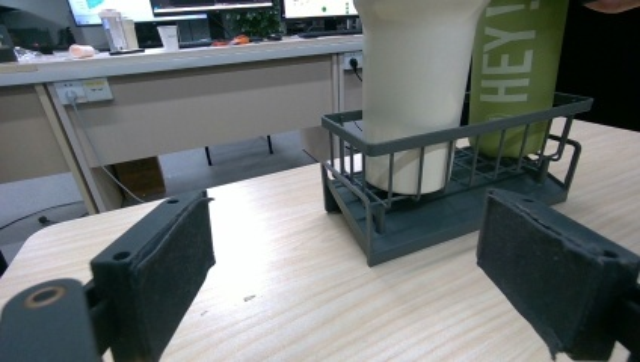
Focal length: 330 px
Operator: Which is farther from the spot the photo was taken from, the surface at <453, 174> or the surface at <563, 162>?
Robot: The surface at <563, 162>.
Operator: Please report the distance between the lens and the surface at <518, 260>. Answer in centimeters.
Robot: About 8.5 cm.
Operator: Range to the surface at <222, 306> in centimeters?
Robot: About 23.6 cm.
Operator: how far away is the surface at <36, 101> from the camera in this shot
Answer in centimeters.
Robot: About 116.0 cm.
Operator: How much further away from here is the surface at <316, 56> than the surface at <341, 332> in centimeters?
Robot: About 130.7 cm.
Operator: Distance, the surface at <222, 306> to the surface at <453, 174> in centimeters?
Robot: About 24.8 cm.
